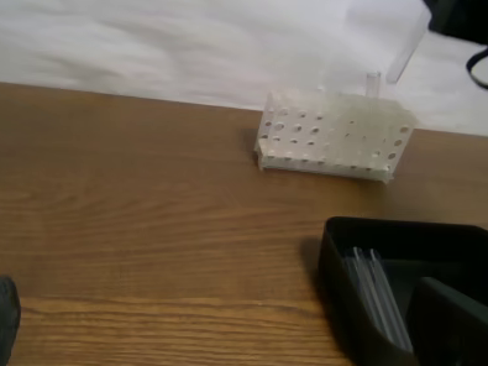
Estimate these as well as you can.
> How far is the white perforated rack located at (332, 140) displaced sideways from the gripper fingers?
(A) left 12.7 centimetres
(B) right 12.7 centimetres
(B)
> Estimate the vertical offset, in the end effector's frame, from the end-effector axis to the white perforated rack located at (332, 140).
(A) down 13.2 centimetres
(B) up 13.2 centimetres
(A)
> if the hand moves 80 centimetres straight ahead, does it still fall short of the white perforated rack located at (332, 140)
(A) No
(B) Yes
(A)
